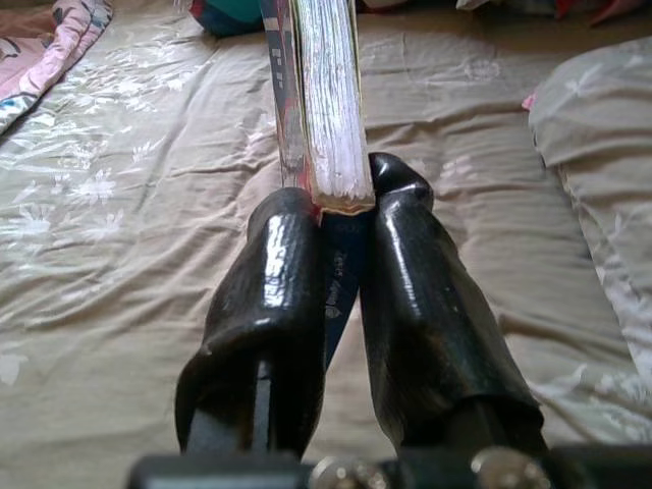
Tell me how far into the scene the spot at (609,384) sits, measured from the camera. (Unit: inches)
Roughly 13.0 in.

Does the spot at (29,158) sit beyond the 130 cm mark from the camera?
No.

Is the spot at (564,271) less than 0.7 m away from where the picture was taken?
Yes.

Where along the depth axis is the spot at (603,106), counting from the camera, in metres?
Roughly 0.439 m.

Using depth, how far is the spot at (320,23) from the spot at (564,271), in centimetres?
Roughly 42.5 cm.

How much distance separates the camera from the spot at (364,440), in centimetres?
Roughly 33.1 cm.

